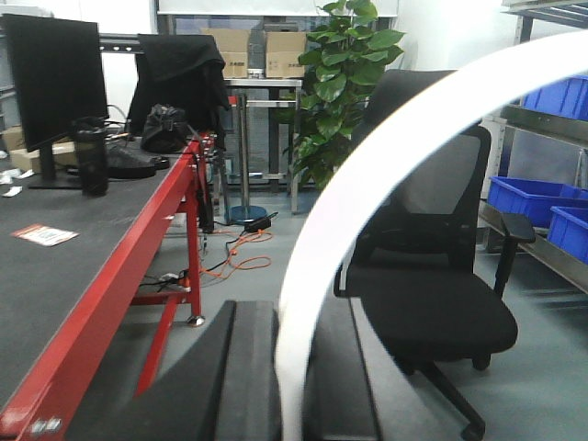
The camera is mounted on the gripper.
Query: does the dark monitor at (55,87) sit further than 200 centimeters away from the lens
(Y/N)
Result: N
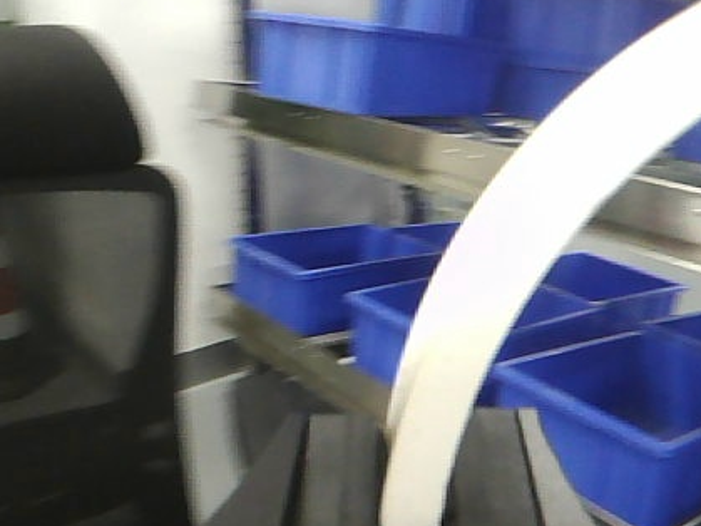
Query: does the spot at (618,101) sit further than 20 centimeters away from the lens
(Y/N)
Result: N
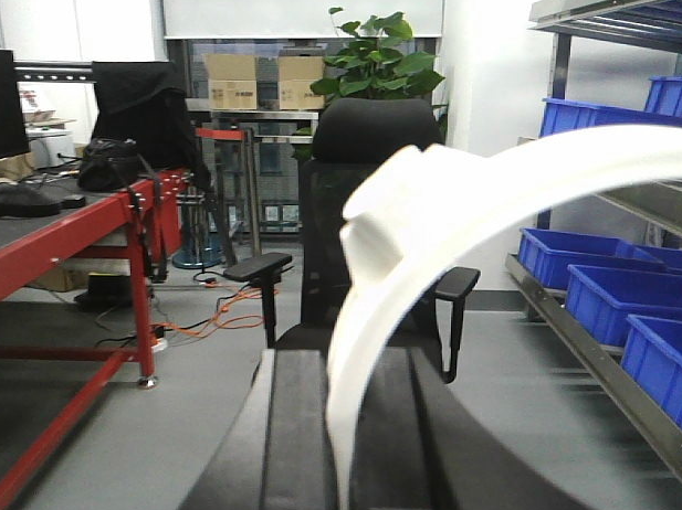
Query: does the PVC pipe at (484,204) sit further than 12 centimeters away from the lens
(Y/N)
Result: N
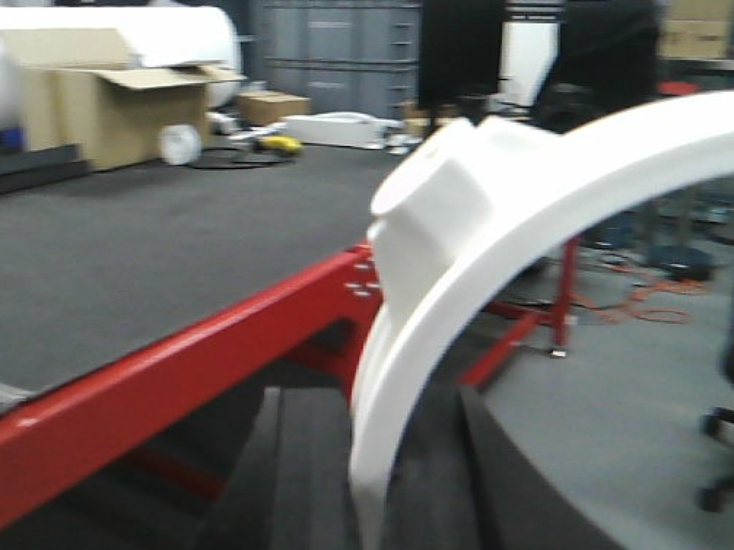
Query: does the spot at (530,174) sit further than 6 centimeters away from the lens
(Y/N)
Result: Y
